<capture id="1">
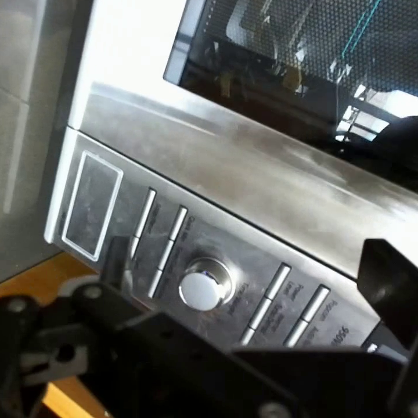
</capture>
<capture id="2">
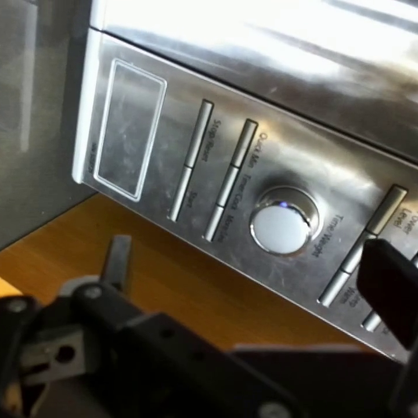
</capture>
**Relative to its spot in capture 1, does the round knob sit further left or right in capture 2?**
right

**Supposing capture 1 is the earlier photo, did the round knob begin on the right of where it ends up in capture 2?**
no

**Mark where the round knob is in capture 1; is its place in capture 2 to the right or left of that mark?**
right

